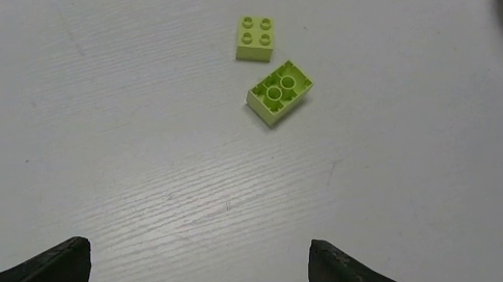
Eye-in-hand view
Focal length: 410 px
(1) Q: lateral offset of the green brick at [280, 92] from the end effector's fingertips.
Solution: 6.1 cm right
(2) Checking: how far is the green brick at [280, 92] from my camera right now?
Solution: ~34.1 cm
